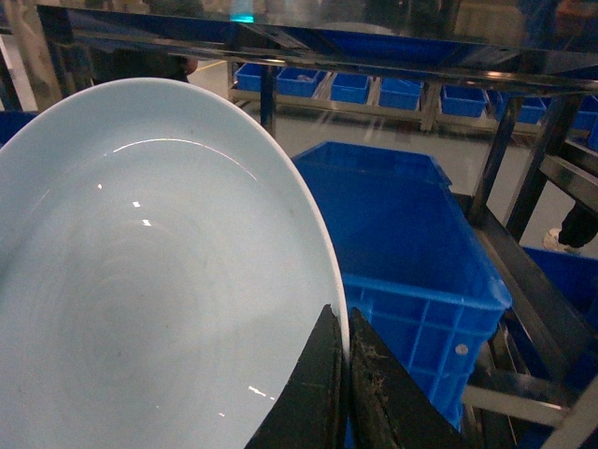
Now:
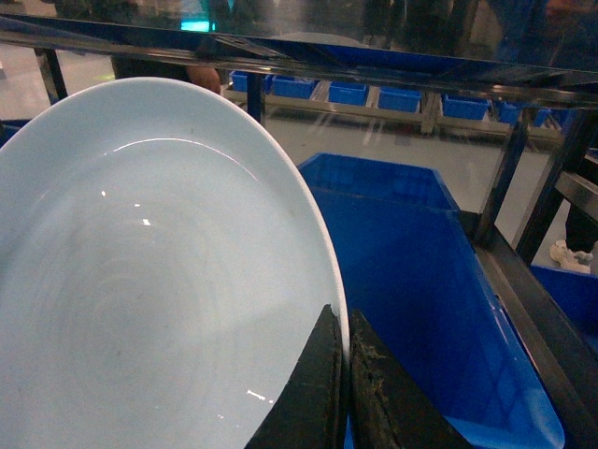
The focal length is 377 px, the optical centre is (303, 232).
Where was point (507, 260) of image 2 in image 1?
[499, 238]
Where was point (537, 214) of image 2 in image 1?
[524, 195]
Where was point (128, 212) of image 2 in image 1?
moved
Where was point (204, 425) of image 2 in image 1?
moved
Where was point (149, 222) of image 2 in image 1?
moved
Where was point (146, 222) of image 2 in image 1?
moved
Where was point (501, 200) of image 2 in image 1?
[491, 183]
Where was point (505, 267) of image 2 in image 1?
[495, 241]
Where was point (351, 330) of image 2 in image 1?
on the gripper
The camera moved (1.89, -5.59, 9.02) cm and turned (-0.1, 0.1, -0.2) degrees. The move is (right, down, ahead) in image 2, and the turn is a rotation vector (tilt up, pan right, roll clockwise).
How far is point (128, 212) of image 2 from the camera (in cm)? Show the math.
Match in image 1: it moved, so can't triangulate
Depth ≈ 14.2 cm
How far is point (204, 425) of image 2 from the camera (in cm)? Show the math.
Match in image 1: it moved, so can't triangulate
Depth ≈ 11.4 cm
